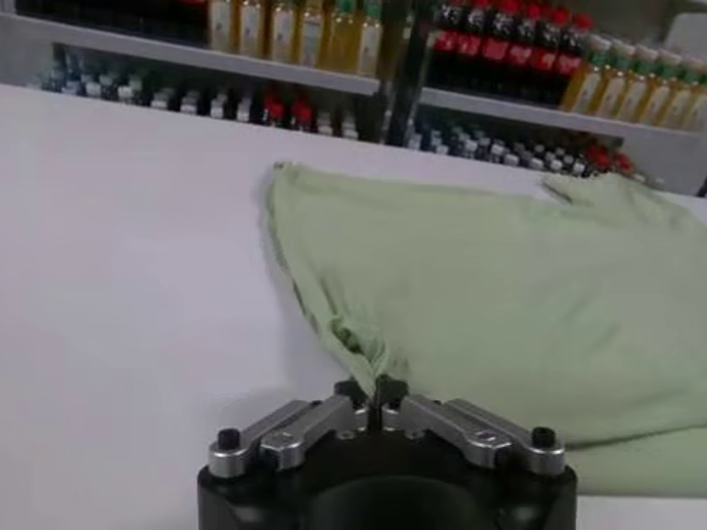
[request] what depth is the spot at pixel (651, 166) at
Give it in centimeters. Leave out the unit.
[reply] 165
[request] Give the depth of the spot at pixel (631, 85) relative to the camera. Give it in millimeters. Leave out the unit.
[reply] 1325
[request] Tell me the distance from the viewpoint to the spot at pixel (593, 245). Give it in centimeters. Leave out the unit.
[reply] 47
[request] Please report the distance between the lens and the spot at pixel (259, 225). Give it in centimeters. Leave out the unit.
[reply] 38
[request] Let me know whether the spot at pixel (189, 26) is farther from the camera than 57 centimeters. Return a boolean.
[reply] true
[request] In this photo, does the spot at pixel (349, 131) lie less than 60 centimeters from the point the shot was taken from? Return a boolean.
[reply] false
